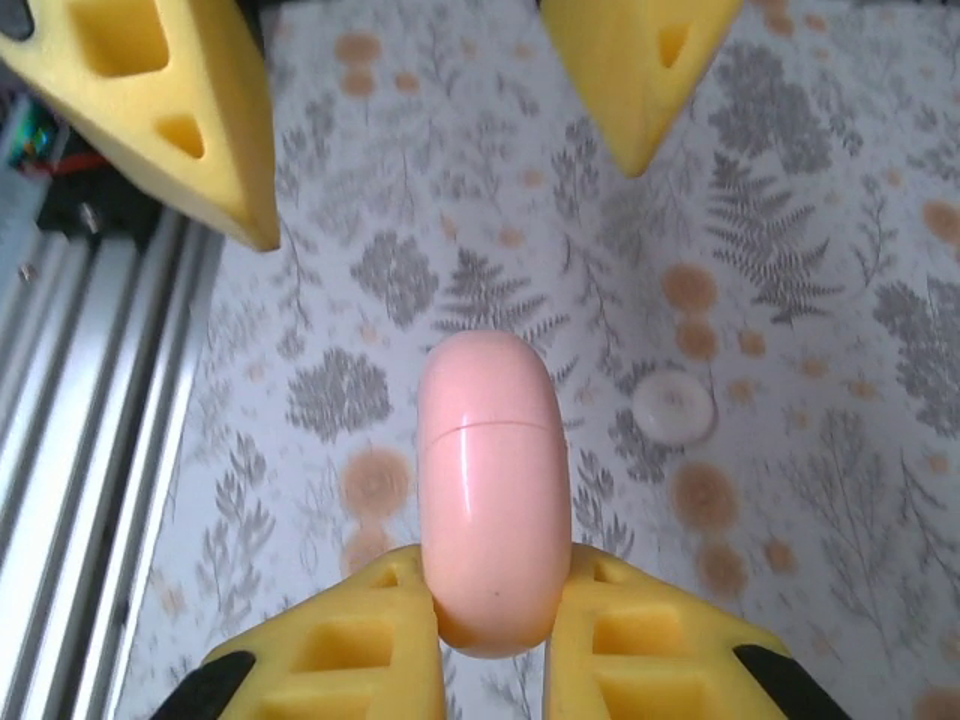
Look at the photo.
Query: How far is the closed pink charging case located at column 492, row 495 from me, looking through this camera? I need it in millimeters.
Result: about 71 millimeters
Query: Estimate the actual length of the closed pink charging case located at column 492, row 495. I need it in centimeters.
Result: about 4 centimeters
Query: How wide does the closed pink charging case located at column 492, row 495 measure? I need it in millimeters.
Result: about 19 millimeters
